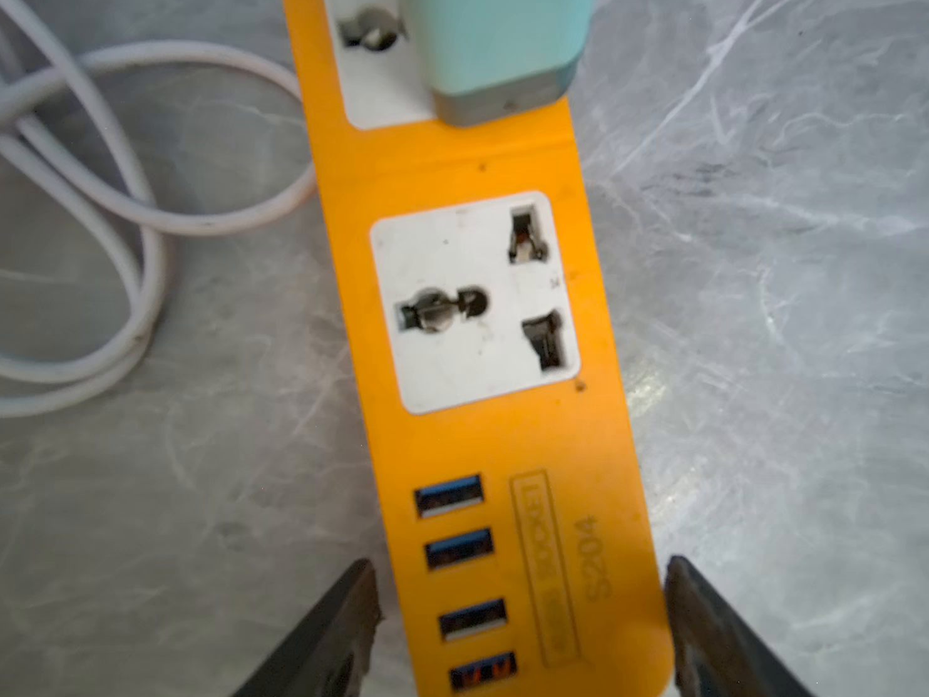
I need the distance from the fingertips to the orange power strip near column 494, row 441. (Unit: mm) Number only. Answer: 37
